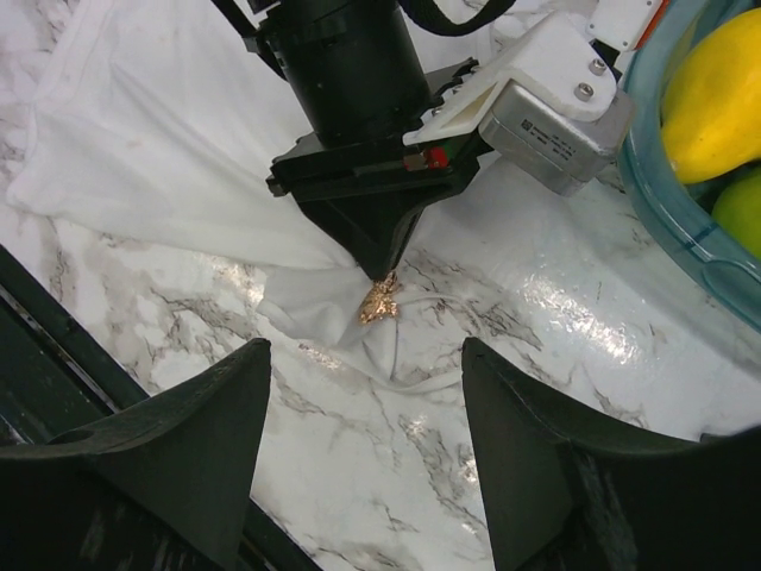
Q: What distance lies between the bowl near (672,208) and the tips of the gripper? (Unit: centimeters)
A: Something like 15.1cm.
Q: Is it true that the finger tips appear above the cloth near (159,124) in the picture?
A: No.
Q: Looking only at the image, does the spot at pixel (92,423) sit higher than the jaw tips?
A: No.
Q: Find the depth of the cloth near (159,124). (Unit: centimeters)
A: Its depth is about 34.6cm.
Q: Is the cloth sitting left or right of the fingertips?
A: Left, I think.
